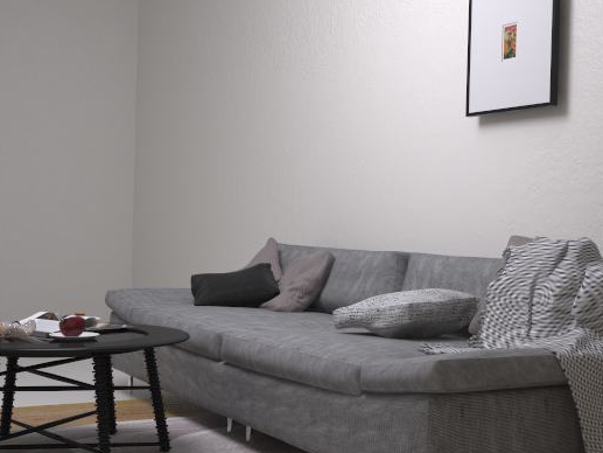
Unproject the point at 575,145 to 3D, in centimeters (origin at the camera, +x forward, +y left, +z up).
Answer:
(394, -106, 32)

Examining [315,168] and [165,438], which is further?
[315,168]

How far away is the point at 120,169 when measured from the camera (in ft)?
28.8

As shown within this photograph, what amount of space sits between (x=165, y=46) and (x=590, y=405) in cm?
594

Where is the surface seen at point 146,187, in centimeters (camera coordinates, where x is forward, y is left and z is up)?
(855, 124, 31)

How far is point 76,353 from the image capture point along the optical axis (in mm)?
3477

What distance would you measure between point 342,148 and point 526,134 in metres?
1.58

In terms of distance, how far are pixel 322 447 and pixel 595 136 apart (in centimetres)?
158

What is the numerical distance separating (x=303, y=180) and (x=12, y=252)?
131 inches

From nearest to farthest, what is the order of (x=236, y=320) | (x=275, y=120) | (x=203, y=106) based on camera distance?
(x=236, y=320) < (x=275, y=120) < (x=203, y=106)

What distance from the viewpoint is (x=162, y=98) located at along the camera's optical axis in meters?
8.25

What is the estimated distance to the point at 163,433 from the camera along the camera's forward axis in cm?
381

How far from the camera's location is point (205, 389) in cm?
418

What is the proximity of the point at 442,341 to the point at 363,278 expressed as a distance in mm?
1062

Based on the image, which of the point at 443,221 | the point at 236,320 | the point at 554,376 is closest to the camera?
the point at 554,376

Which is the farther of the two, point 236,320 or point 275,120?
point 275,120

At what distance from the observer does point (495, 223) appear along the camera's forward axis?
438 centimetres

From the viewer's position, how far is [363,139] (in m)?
5.42

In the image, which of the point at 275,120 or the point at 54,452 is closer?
the point at 54,452

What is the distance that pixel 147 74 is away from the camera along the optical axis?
8.59 meters

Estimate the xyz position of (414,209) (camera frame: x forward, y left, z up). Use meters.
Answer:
(4.96, -0.55, 0.08)

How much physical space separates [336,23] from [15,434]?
3031 millimetres

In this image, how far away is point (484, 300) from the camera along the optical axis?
3579 millimetres
